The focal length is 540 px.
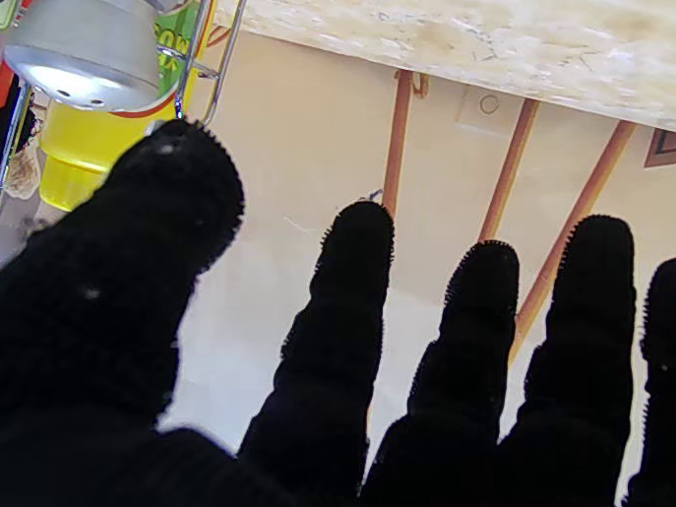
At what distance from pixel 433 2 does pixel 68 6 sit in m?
0.169

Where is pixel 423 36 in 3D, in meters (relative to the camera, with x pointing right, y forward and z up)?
(0.051, 0.309, 0.128)

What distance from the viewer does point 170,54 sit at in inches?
7.24

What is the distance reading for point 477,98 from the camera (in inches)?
15.70

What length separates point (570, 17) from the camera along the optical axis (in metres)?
0.216

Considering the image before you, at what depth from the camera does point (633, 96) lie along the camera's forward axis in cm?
28.7

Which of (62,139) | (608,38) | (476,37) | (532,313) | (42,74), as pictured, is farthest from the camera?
(532,313)

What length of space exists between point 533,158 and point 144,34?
306mm

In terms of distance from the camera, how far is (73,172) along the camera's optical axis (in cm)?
19.3

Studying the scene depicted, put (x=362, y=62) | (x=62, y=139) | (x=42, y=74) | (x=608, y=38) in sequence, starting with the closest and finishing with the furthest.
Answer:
(x=42, y=74), (x=62, y=139), (x=608, y=38), (x=362, y=62)

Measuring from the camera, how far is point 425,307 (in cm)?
40.6

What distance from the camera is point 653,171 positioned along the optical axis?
347 millimetres

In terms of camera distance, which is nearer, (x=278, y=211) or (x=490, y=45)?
(x=490, y=45)

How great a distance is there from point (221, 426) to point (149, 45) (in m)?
0.358

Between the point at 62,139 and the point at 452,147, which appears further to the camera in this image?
the point at 452,147

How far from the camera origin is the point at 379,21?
0.308m

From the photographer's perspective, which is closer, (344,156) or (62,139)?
(62,139)

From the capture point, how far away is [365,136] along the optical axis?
0.428 m

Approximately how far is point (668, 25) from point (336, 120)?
27.6 centimetres

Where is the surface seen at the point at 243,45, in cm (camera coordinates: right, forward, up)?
(-7.8, 45.8, 17.6)

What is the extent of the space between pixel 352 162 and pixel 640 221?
21.8 cm

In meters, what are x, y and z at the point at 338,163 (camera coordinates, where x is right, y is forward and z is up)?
(0.001, 0.434, 0.073)

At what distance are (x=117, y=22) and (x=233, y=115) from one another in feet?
1.060
